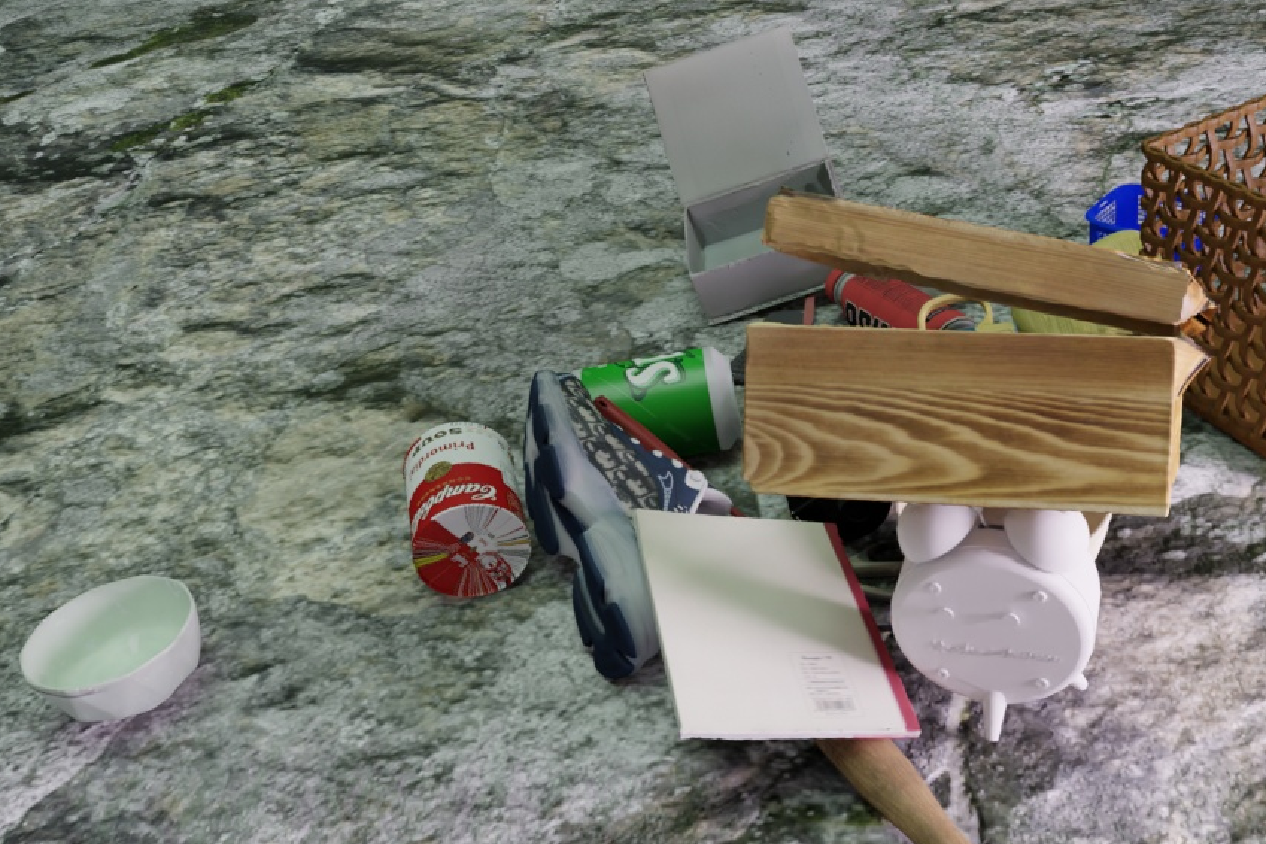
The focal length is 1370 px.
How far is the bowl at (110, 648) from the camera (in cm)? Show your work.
Edge pixels: (21, 651), (200, 651)
Actual size across the view ≈ 12.8 cm
Size in pixels = 200 - 21 = 179 px
Depth = focal length · actual size / size in pixels = 1370 · 12.8 / 179 = 98.0 cm
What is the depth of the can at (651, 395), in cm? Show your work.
Edge pixels: (577, 376), (732, 376)
Actual size across the view ≈ 12.9 cm
Size in pixels = 732 - 577 = 155 px
Depth = focal length · actual size / size in pixels = 1370 · 12.9 / 155 = 114.0 cm
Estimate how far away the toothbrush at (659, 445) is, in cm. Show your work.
Edge pixels: (595, 398), (742, 513)
Actual size across the view ≈ 14.4 cm
Size in pixels = √((742 - 595)² + (513 - 398)²) = 187 px
Depth = focal length · actual size / size in pixels = 1370 · 14.4 / 187 = 105.5 cm
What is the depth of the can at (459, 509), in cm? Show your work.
Edge pixels: (467, 421), (467, 598)
Actual size across the view ≈ 13.6 cm
Size in pixels = 598 - 421 = 177 px
Depth = focal length · actual size / size in pixels = 1370 · 13.6 / 177 = 105.3 cm
